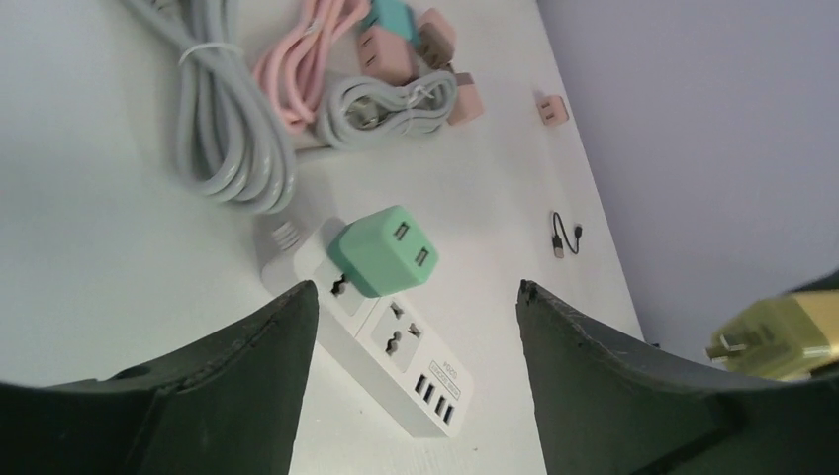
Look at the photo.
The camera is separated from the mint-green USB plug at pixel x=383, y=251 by 21.0 centimeters.
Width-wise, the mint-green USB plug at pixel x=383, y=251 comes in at 5.0 centimeters.
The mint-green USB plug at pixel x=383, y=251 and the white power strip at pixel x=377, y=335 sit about 6.0 centimeters from each other.
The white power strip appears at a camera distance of 24.3 centimeters.
